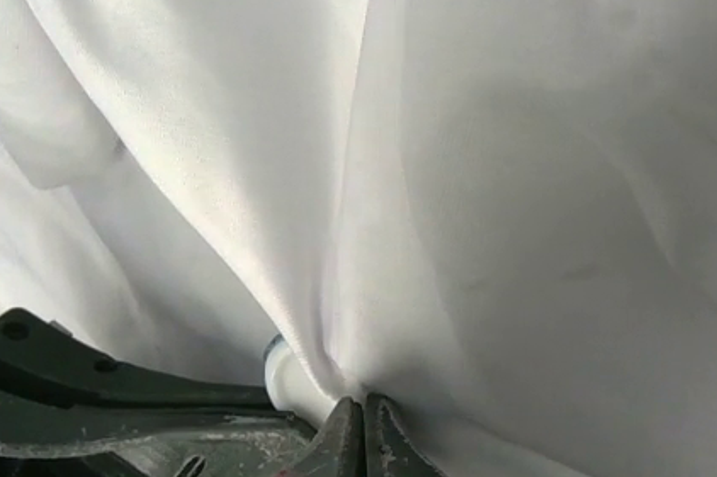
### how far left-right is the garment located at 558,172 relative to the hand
It comes to 3.1cm right.

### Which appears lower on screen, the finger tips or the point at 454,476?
In the 2D image, the point at 454,476 appears lower than the finger tips.

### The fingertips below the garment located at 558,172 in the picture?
Yes.

